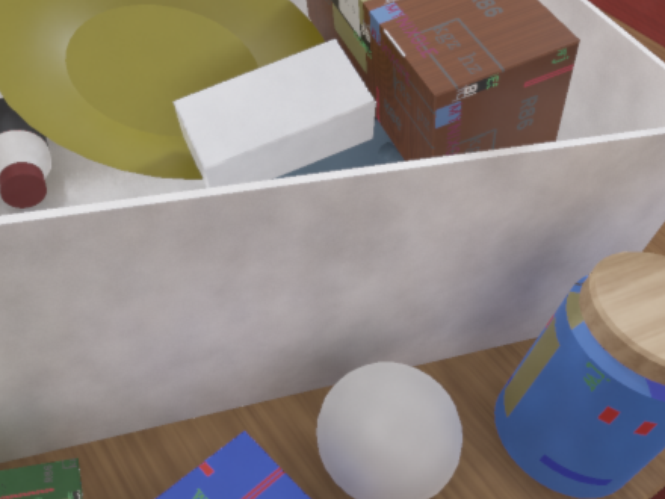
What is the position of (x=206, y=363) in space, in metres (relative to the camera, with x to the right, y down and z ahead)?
(-0.065, 0.059, 0.363)

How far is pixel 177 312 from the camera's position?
1.060 feet

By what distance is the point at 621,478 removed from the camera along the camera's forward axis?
1.301ft

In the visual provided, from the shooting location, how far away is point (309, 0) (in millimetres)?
477

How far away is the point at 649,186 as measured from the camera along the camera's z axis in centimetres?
40.7

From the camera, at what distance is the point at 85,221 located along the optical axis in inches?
10.29

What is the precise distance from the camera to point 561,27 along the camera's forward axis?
0.351m

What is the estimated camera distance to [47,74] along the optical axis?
0.380 m

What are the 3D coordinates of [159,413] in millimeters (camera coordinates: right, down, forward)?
(-95, 90, 380)

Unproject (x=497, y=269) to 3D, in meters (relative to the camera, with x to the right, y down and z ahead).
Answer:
(0.091, 0.012, 0.409)

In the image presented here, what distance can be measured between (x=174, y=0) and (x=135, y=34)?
0.143ft

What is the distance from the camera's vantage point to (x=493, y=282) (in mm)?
417

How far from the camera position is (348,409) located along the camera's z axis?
350mm
